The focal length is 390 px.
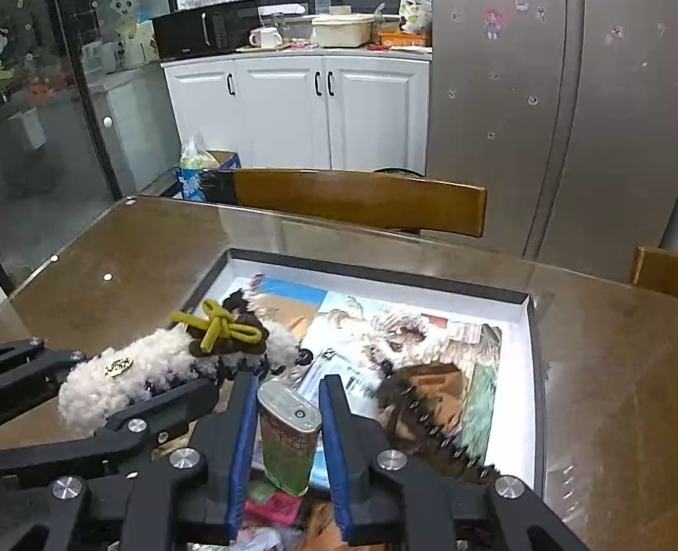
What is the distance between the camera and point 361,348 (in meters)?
0.337

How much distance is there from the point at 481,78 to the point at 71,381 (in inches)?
45.48

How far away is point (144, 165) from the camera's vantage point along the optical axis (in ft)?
6.329

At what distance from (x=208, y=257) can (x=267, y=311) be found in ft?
0.455

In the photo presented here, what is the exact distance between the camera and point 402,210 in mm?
564

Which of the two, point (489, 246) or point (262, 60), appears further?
point (262, 60)

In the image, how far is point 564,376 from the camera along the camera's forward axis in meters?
0.314

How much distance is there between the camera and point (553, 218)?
3.735 ft

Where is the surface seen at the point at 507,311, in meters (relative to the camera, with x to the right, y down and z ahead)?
(0.161, 0.034, 0.346)

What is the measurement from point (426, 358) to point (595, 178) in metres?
1.079

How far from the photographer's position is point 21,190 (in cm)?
121.2

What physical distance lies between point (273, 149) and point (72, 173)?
0.987 metres

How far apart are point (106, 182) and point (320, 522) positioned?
6.425 ft

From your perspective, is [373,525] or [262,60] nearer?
[373,525]

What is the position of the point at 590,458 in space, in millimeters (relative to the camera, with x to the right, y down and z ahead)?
(216, 148, 250)

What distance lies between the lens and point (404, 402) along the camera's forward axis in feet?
0.857

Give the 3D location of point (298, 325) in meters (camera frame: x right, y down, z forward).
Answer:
(-0.037, 0.047, 0.357)

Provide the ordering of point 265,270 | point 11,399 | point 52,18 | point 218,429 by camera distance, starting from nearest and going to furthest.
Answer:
point 218,429
point 11,399
point 265,270
point 52,18

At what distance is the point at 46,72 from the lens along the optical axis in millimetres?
1129

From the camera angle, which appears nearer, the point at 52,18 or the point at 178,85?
the point at 52,18

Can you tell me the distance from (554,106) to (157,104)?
6.390 feet

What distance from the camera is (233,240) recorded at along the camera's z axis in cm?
48.3

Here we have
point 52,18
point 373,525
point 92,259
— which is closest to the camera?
point 373,525
